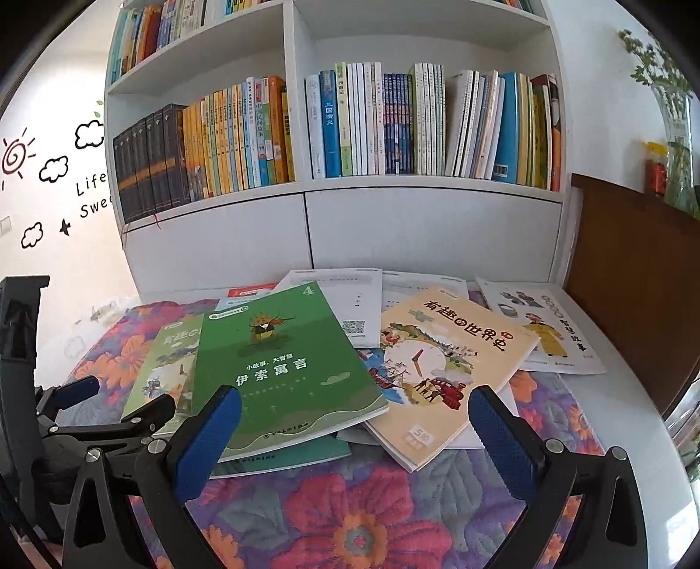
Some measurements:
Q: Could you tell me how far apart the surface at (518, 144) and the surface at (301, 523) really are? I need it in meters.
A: Roughly 0.615 meters.
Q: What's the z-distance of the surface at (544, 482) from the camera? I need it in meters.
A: Close to 0.047 meters.
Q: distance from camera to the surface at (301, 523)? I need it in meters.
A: Somewhere near 0.147 meters.
